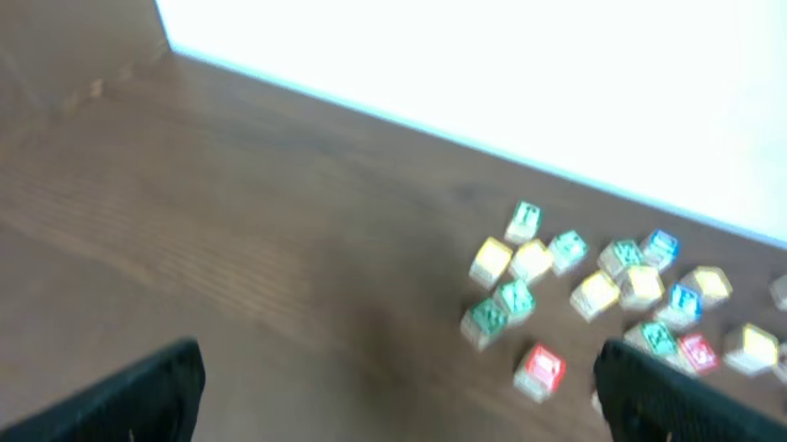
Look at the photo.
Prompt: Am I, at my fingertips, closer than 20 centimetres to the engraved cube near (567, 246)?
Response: no

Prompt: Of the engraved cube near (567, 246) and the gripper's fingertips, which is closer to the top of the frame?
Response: the engraved cube near (567, 246)

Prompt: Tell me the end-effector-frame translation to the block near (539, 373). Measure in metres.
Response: right by 0.126 metres, down by 0.202 metres, forward by 0.184 metres

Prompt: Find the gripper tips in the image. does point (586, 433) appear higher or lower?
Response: lower

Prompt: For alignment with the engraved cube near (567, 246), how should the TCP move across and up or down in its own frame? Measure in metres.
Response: right by 0.189 metres, down by 0.147 metres

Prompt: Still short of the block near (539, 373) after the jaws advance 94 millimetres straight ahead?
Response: yes

